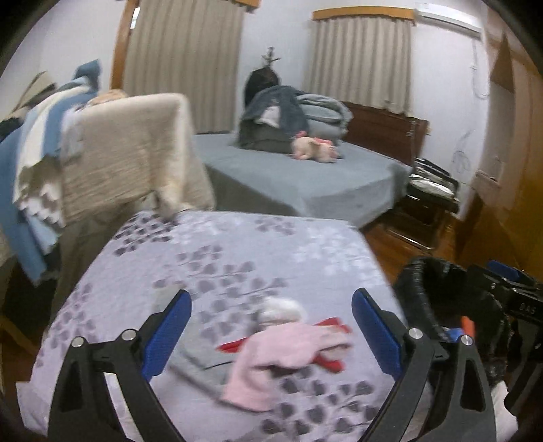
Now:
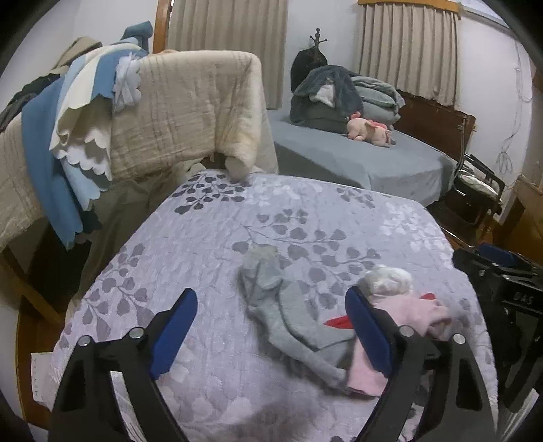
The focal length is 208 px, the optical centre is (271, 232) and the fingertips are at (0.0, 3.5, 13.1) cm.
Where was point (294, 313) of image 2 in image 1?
[188, 339]
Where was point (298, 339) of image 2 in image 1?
[189, 360]
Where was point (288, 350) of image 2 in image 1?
[180, 367]
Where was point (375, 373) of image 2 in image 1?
[251, 390]
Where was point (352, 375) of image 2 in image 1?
[228, 391]
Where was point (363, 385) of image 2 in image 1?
[238, 400]
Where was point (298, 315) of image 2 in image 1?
[191, 340]
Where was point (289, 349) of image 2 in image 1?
[181, 366]
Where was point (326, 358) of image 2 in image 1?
[212, 375]
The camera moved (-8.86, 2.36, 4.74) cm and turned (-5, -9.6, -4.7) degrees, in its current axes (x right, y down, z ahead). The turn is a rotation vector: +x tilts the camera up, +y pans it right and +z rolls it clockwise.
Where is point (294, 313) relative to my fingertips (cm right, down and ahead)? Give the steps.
Match in image 1: (188, 339)
Lens distortion: too large to triangulate
Depth by eye ≈ 17.1 cm
Right of the camera ≈ 2.0 cm
Down from the camera ≈ 7.1 cm
From the fingertips = (right, down, depth) - fingertips = (2.0, 7.1, 17.1) - (0.0, 3.5, 13.1) = (2.0, 3.6, 4.0) cm
Between the fingers? no
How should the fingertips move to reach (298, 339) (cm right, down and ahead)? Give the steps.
Match in image 1: (189, 360)
Lens distortion: too large to triangulate
Depth by eye ≈ 15.7 cm
Right of the camera ≈ 2.3 cm
Down from the camera ≈ 9.0 cm
From the fingertips = (right, down, depth) - fingertips = (2.3, 9.0, 15.7) - (0.0, 3.5, 13.1) = (2.3, 5.5, 2.6) cm
Between the fingers? no
